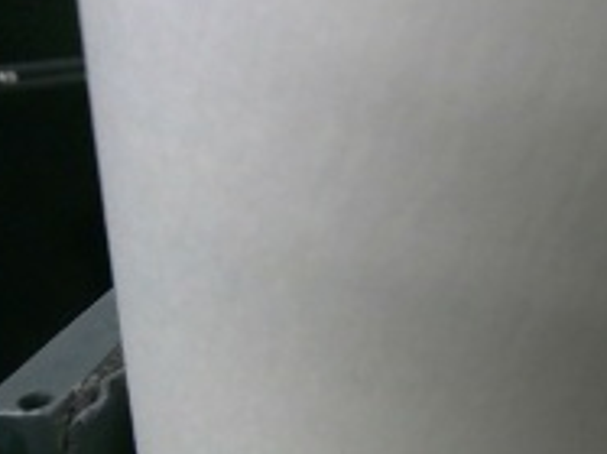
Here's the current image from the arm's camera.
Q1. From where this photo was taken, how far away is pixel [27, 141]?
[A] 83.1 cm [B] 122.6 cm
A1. B

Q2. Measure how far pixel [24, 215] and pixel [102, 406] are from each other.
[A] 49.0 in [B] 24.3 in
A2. A

